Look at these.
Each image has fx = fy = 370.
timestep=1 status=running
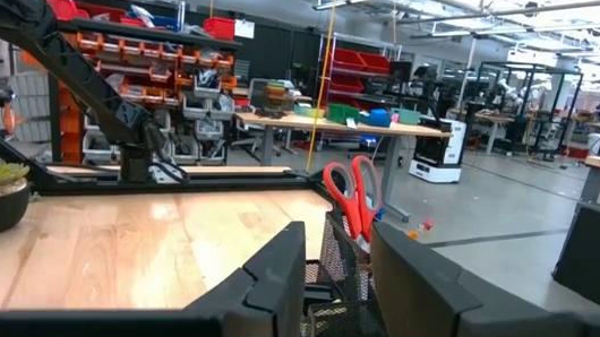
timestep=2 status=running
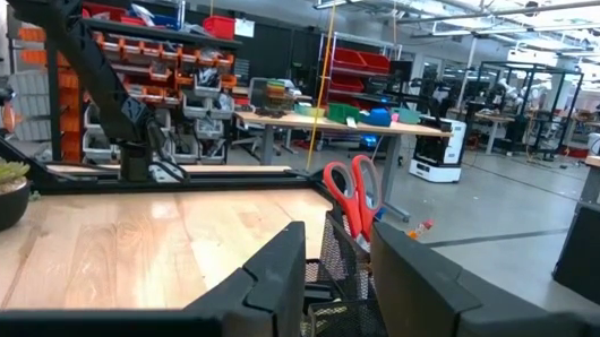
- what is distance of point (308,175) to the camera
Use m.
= 0.84
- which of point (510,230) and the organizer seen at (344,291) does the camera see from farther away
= point (510,230)
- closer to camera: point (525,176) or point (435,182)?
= point (435,182)
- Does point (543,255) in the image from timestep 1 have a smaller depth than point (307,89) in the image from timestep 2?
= yes
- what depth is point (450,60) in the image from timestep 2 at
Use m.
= 5.76
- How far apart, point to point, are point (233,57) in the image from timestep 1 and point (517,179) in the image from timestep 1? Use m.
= 4.56
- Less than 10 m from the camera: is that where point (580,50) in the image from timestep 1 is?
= yes
